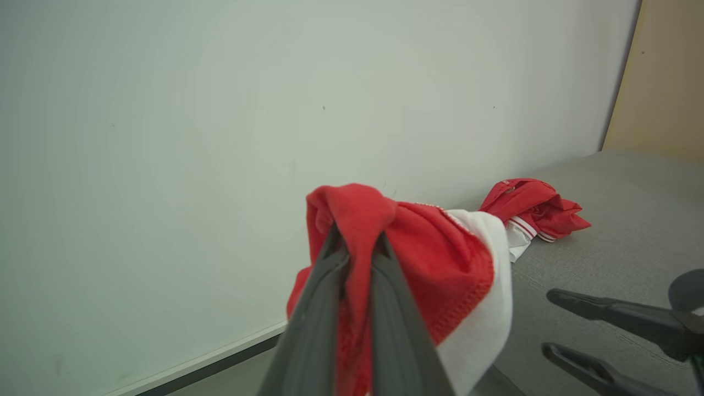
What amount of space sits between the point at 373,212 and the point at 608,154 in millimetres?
1387

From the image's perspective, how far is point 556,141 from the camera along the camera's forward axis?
1.055 meters

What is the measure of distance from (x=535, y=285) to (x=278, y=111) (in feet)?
1.858

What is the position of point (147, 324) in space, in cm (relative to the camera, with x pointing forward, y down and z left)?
(52.0, 23.3, 42.3)

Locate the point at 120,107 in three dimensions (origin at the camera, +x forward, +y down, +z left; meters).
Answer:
(0.390, -0.159, 0.361)

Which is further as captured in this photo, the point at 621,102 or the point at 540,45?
the point at 621,102

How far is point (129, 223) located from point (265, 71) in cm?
36.1

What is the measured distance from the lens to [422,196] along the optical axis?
0.782 meters

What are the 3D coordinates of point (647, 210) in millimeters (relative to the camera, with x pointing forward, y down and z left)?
(563, 0, -661)

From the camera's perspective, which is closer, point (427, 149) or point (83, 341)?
point (83, 341)

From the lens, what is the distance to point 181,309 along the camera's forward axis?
21.52 inches

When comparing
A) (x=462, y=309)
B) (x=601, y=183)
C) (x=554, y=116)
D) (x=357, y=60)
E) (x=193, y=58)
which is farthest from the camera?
(x=554, y=116)

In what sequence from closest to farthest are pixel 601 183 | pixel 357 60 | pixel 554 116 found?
pixel 357 60 < pixel 601 183 < pixel 554 116

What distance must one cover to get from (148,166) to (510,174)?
1.073m

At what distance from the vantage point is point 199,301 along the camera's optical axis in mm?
561

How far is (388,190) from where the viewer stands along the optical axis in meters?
0.706

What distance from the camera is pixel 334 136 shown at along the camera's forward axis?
58.5 cm

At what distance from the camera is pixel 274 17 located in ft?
1.470

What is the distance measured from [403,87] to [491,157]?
1.446ft

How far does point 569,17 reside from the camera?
0.811 metres

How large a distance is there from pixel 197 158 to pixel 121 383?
513 mm

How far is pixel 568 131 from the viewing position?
1.081 meters

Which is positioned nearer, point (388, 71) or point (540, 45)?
point (388, 71)
